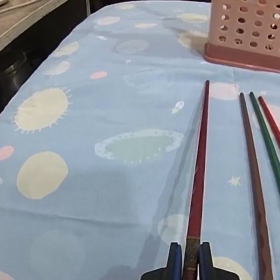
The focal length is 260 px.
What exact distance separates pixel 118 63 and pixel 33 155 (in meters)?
0.160

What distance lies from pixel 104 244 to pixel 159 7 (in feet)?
1.561

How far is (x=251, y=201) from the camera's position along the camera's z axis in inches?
6.84

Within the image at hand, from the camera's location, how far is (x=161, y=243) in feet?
0.522

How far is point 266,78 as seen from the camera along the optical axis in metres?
0.283

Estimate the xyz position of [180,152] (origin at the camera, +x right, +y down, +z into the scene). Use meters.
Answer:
(0.033, 0.010, 0.211)

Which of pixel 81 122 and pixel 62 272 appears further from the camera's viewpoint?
pixel 81 122

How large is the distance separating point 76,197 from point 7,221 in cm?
6.1

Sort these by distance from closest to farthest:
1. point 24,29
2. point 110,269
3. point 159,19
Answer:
point 110,269 → point 24,29 → point 159,19

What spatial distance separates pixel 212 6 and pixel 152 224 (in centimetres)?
24.6

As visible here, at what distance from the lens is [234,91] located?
10.42 inches

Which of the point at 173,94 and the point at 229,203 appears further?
the point at 173,94

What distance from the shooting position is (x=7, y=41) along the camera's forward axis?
1.019ft

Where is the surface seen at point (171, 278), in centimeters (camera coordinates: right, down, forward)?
(1.0, 5.0, 8.6)

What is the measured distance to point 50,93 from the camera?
0.952 ft

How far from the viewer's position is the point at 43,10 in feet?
1.233

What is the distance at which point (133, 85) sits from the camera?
28.4cm

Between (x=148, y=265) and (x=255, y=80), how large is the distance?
234 millimetres

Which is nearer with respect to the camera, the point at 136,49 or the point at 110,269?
the point at 110,269

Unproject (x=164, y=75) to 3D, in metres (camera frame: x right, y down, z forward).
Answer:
(0.026, -0.074, 0.294)

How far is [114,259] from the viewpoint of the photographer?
0.507 feet

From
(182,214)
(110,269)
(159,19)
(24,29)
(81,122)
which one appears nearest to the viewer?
(110,269)

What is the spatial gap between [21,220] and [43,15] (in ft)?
1.105
